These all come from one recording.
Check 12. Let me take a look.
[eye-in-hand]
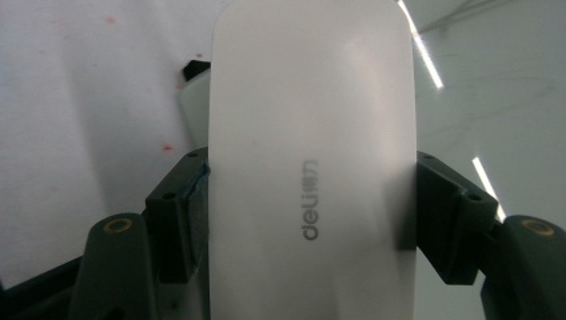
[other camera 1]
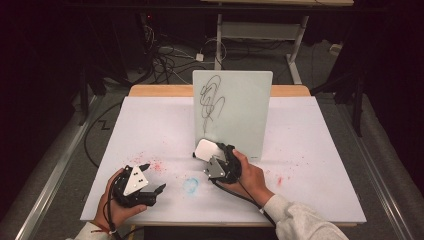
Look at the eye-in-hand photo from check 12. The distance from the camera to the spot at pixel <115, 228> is 6 cm.
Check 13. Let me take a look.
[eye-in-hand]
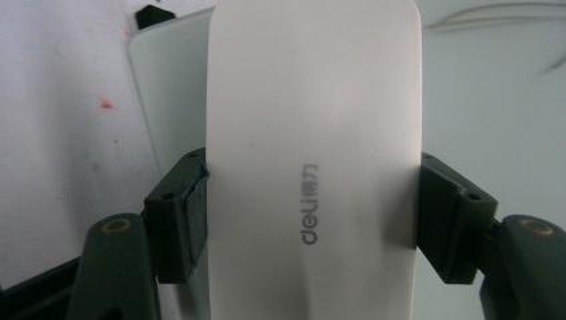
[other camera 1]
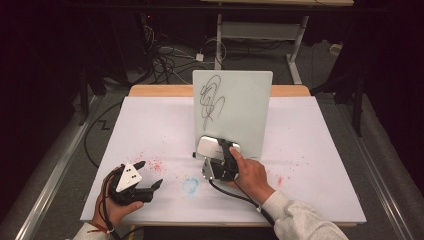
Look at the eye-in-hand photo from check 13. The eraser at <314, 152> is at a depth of 8 cm.
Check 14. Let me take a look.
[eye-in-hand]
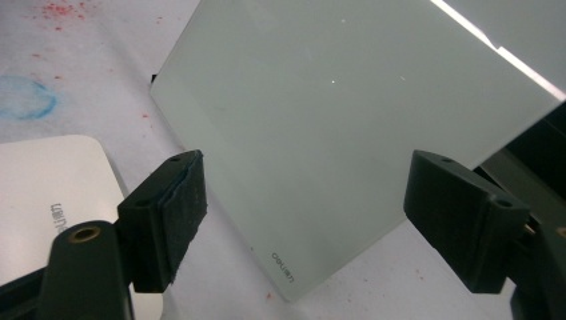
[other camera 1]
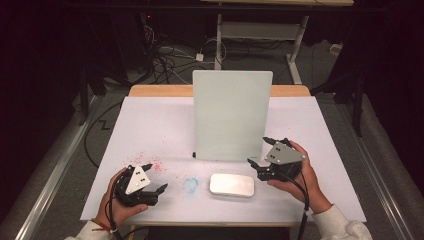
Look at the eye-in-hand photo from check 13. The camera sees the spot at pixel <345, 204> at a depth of 8 cm.
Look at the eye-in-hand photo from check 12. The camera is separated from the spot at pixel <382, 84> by 9 cm.
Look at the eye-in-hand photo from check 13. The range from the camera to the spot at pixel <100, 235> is 6 cm.
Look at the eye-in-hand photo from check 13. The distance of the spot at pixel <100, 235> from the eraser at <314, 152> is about 6 cm.
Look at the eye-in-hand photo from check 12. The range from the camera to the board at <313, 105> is 9 cm.
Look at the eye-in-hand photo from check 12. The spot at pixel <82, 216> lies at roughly 9 cm from the camera.
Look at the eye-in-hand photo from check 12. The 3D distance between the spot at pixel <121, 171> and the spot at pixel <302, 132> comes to 7 cm.
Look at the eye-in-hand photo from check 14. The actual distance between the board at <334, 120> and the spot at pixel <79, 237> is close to 14 cm.
